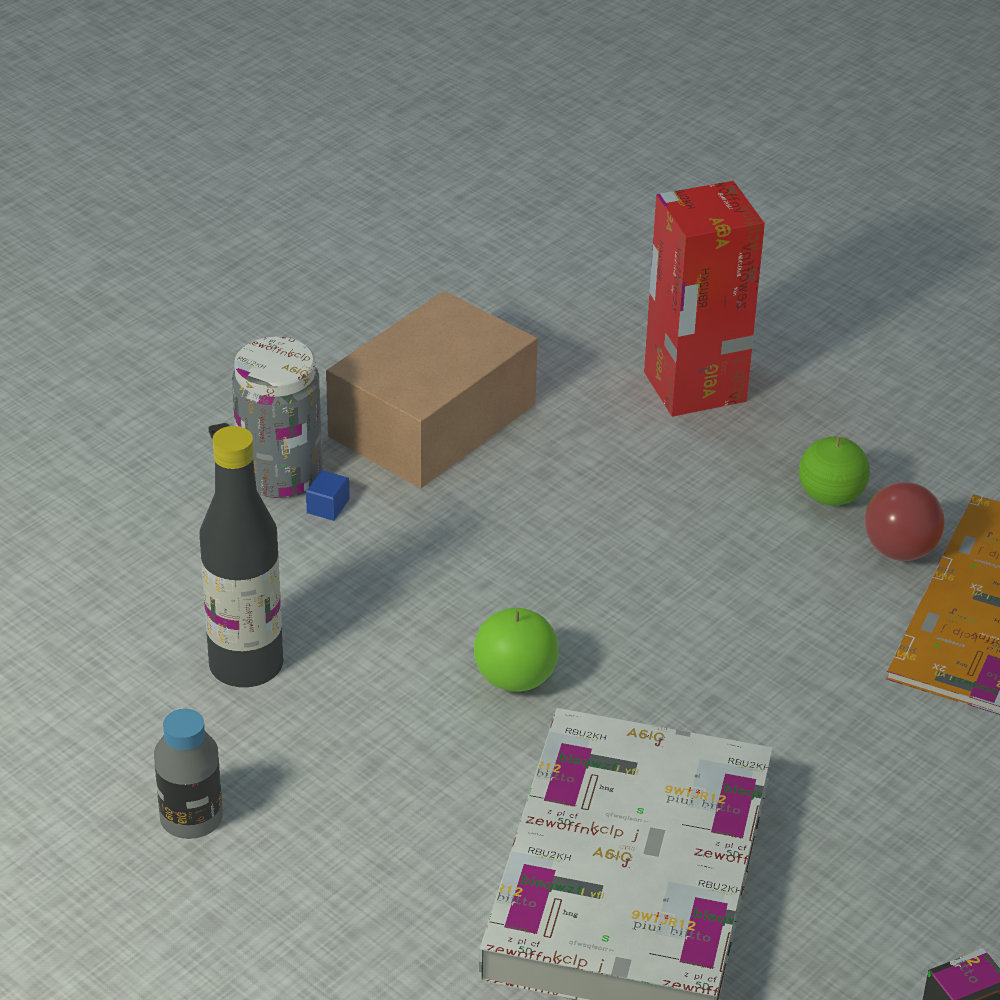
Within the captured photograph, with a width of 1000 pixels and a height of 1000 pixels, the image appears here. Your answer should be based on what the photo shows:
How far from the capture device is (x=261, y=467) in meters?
2.245

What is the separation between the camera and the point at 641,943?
185.6cm

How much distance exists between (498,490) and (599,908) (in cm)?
51.0

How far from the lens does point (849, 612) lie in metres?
2.175

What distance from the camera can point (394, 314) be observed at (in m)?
2.479

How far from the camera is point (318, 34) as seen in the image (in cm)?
286.8

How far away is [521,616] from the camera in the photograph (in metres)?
2.072

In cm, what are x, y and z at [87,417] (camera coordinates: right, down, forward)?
(-36.9, -7.4, 235.2)

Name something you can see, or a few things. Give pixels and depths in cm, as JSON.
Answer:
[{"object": "block", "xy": [327, 495], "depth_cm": 223.5}]

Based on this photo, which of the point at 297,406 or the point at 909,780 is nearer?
the point at 909,780

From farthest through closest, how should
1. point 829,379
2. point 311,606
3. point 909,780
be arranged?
point 829,379 → point 311,606 → point 909,780

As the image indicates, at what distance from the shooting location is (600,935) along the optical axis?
1860 mm

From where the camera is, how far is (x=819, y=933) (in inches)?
75.24

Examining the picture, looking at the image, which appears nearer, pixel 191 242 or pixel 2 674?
pixel 2 674

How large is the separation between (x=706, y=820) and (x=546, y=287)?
2.392 ft

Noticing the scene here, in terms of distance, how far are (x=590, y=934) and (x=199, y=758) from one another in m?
0.315

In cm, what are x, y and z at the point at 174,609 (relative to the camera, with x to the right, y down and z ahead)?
(-26.8, 9.0, 216.2)

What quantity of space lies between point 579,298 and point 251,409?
1.401ft
